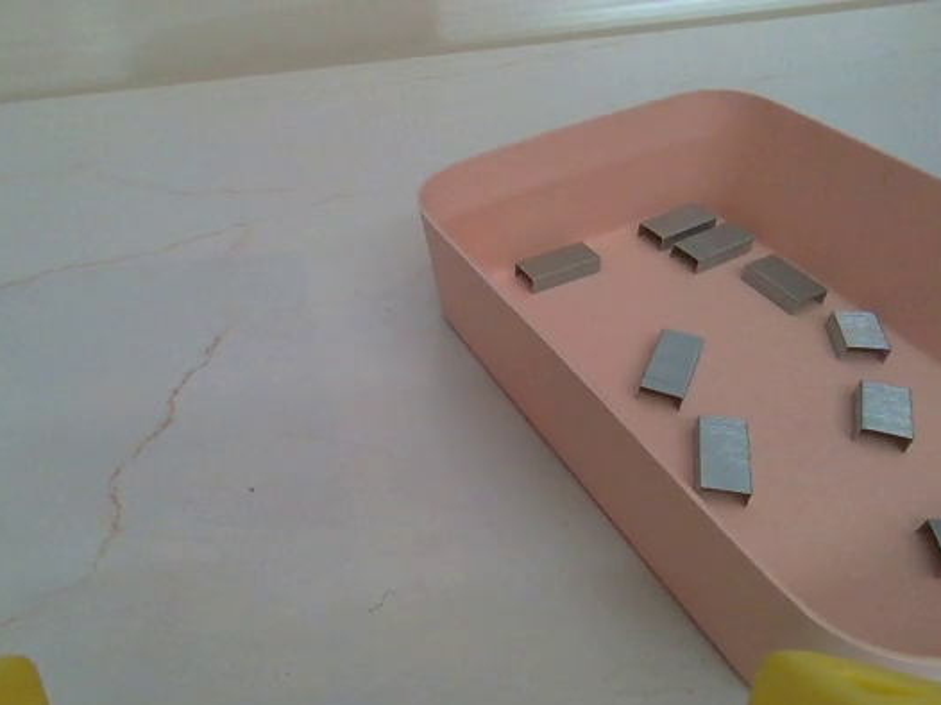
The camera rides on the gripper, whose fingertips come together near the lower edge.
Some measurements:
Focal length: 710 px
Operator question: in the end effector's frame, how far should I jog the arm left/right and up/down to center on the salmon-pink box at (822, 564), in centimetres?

It's 10.2 centimetres right and 2.9 centimetres down in the gripper's frame.

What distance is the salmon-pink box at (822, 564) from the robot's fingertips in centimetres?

It measures 12.6 centimetres.

